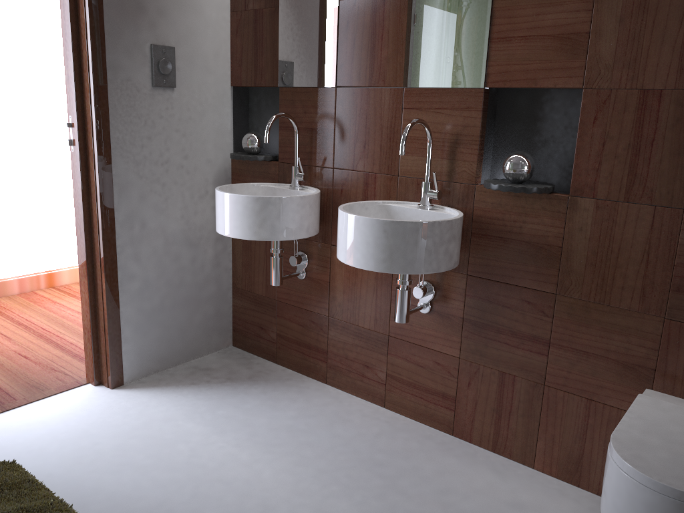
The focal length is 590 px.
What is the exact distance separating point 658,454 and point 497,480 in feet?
2.33

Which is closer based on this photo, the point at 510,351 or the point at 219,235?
the point at 510,351

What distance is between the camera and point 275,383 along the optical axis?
2626 millimetres

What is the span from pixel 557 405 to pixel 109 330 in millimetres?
1753

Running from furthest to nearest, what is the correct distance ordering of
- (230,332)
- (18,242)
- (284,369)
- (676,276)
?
(18,242) → (230,332) → (284,369) → (676,276)

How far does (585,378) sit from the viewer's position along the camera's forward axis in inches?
74.2

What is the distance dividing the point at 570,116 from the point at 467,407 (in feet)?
3.53

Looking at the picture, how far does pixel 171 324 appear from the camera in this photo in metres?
2.69

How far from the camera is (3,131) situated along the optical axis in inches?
136

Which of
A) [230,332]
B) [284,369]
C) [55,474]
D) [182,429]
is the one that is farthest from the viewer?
[230,332]

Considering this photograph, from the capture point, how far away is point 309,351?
2.66m

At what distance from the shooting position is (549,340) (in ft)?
6.37

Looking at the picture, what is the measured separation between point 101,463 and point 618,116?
6.45 feet

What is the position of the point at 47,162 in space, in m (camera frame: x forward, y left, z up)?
(3.69, 1.83, 0.58)

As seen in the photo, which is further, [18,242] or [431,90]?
[18,242]

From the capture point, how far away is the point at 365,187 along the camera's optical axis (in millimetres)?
2314

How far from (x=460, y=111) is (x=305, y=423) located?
130cm

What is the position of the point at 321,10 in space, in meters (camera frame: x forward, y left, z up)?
(2.31, 0.08, 0.96)

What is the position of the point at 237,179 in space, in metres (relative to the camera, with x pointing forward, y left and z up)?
(2.78, 0.49, 0.36)

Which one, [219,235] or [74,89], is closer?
[74,89]

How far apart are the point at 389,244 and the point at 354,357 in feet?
2.75

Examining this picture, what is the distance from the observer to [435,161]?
2.10 metres

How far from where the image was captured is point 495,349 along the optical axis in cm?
207
